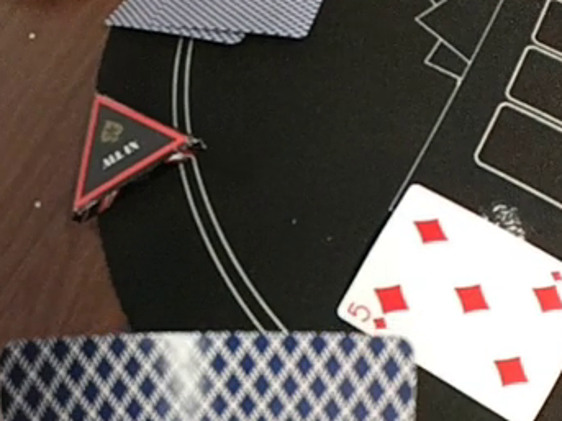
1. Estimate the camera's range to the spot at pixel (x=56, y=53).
~29.7 centimeters
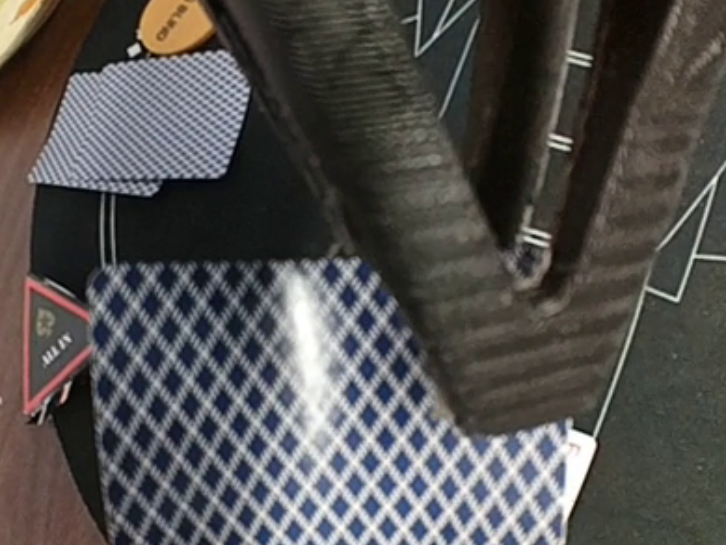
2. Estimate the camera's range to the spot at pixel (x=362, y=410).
~6.7 centimeters
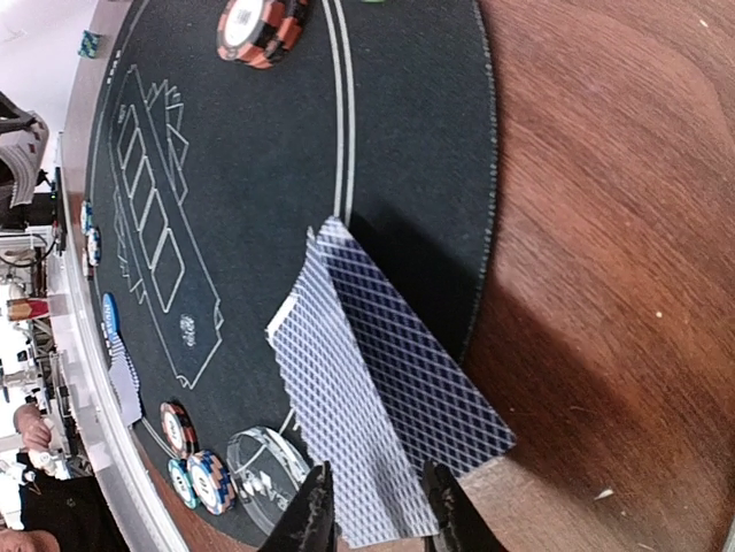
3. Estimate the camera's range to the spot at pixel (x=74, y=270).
~47.9 centimeters
